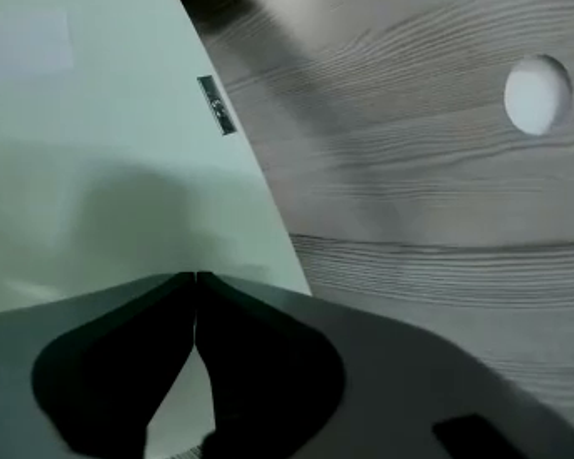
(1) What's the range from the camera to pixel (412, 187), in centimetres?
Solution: approx. 20.4 cm
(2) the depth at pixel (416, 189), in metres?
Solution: approx. 0.203 m
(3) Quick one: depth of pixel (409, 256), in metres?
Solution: approx. 0.231 m
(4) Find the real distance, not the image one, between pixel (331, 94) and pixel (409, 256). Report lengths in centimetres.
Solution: approx. 15.0 cm
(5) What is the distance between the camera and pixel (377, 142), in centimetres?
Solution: approx. 19.2 cm
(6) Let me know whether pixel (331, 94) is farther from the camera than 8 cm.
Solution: yes
